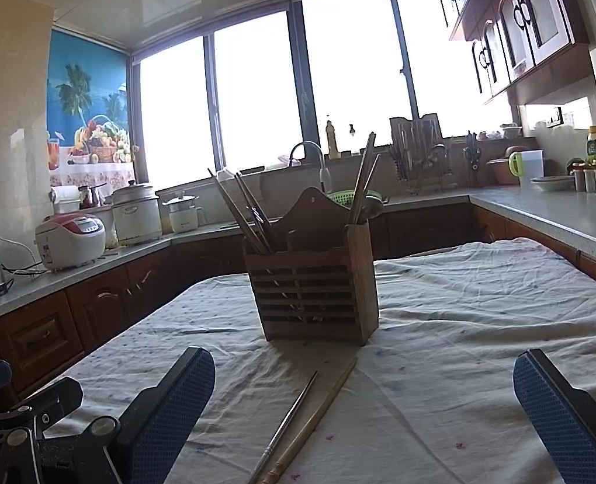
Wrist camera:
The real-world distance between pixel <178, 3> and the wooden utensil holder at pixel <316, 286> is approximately 238 centimetres.
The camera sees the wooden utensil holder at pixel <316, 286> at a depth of 41 centimetres.
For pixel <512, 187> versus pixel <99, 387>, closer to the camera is pixel <99, 387>.
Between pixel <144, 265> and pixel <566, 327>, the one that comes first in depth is pixel <566, 327>.
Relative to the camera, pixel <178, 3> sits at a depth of 192 centimetres.
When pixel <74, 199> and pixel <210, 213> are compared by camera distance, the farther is pixel <210, 213>.
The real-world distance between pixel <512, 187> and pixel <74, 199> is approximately 225 centimetres.
